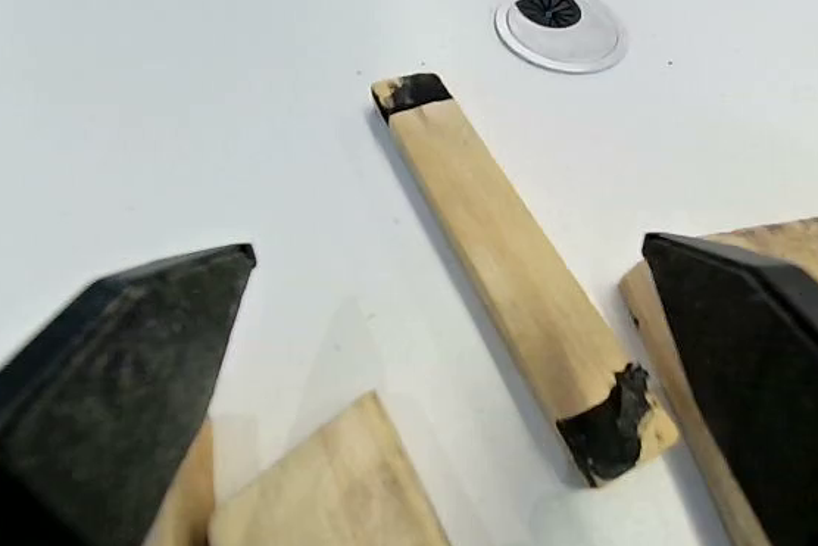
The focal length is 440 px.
the plank located at 570,356 camera range: 126 millimetres
